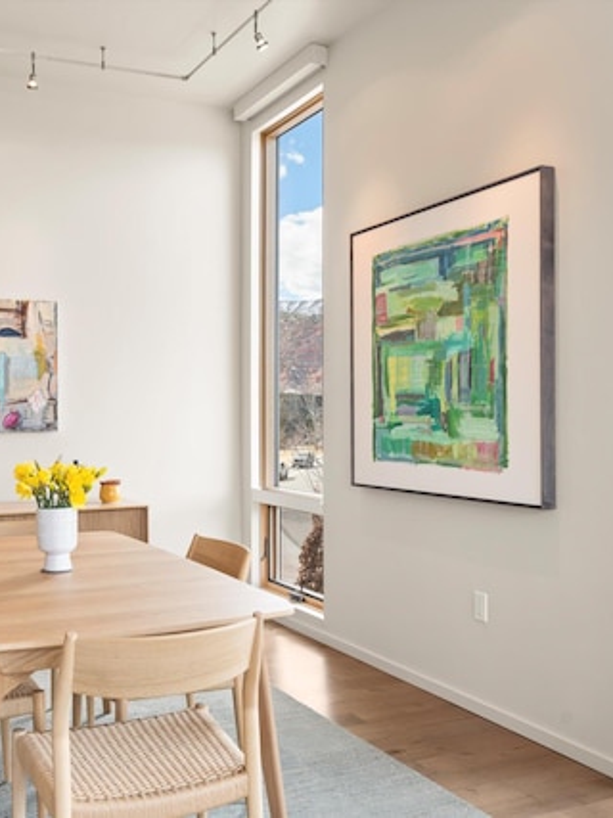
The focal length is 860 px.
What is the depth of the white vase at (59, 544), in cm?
259.8
